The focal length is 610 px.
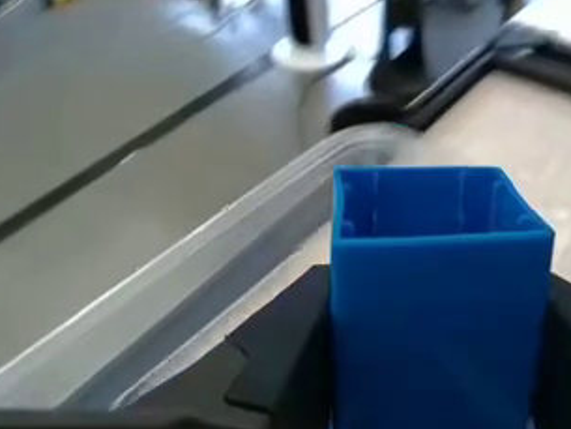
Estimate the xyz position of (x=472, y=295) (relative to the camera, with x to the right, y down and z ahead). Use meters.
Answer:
(0.026, 0.011, 0.082)

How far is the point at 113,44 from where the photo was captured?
103.30 inches

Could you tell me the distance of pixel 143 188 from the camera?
189.6cm

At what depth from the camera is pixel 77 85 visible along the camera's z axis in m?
2.395

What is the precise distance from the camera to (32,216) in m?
1.852

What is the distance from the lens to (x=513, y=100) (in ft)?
1.906

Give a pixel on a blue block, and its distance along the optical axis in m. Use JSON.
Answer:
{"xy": [433, 300], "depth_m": 0.083}

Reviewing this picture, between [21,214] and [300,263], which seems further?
[21,214]

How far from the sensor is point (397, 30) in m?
2.062

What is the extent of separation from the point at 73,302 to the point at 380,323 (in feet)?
5.279

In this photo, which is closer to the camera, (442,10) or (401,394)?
(401,394)

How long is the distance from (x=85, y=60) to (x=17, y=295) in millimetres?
1227

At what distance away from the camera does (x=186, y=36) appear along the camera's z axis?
103.18 inches

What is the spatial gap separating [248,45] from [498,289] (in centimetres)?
254.4

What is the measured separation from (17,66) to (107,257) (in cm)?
124.7

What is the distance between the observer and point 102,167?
78.48 inches

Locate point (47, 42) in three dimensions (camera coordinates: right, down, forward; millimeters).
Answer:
(-1004, -738, 2681)

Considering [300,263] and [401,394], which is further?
[300,263]
